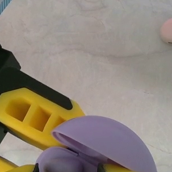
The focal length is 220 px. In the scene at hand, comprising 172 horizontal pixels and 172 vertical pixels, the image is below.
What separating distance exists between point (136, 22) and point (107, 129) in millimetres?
405

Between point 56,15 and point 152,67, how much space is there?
0.285 metres

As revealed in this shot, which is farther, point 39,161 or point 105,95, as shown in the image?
point 105,95

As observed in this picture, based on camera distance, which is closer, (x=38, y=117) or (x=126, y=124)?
(x=38, y=117)

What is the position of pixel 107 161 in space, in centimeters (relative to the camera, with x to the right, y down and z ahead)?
(0.8, 3.0, 8.9)

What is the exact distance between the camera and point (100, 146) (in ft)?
0.278

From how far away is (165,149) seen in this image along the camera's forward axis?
0.341 meters

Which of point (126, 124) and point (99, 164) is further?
point (126, 124)

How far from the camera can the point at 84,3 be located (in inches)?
21.14

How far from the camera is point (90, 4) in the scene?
1.733 ft

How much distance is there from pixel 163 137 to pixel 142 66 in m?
0.131

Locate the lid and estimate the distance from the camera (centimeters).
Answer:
(109, 142), 8.6 centimeters

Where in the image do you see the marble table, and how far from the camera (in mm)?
(123, 40), 451 mm

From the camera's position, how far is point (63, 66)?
48.2 centimetres

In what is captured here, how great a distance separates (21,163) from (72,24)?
327 millimetres

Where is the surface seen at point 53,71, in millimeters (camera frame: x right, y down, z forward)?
(-71, -31, 486)

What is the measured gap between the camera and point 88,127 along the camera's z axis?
0.089 meters

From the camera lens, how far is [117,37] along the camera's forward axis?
0.460 metres

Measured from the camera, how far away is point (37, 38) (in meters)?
0.552
